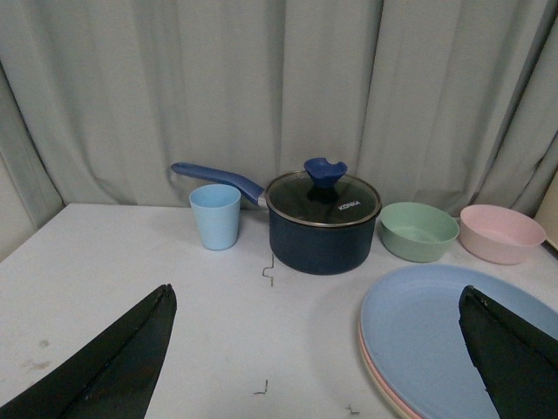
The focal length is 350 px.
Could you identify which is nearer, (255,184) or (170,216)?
(255,184)

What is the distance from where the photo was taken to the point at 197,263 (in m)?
0.518

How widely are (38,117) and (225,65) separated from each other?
309mm

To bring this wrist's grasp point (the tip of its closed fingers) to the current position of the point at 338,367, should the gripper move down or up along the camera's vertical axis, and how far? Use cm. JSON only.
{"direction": "down", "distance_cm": 14.0}

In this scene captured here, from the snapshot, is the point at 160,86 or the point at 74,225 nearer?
the point at 160,86

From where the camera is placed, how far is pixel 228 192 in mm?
547

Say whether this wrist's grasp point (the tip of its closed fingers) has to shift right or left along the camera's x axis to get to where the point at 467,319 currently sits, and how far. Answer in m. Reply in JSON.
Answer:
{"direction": "right", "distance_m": 0.043}

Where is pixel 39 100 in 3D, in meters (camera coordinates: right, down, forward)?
(-0.361, -0.172, 0.520)

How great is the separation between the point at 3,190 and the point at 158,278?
274 mm

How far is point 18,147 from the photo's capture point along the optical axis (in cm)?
53.6

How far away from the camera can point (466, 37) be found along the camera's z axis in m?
0.468

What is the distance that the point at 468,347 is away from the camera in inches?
3.74

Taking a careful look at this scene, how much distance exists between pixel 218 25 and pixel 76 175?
0.366 metres

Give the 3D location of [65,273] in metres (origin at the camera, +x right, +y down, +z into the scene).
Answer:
(-0.305, 0.084, 0.494)

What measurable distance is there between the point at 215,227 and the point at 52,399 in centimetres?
45.4

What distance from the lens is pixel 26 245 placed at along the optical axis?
21.45 inches

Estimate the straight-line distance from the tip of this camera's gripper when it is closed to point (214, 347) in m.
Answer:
0.324

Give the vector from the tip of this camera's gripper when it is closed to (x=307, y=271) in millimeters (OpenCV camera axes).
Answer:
(32, 61, 398)

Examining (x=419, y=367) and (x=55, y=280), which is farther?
(x=55, y=280)

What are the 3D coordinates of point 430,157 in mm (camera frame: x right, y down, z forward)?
(249, -94, 570)

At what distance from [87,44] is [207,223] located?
0.301 meters

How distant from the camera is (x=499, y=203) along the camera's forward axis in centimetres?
61.4

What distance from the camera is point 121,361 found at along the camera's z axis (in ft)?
0.240

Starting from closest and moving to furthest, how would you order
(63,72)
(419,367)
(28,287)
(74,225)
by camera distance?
(419,367)
(28,287)
(63,72)
(74,225)

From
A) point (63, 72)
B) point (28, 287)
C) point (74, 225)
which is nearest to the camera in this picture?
point (28, 287)

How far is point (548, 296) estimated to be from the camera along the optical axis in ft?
1.563

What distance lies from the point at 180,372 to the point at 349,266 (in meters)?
0.261
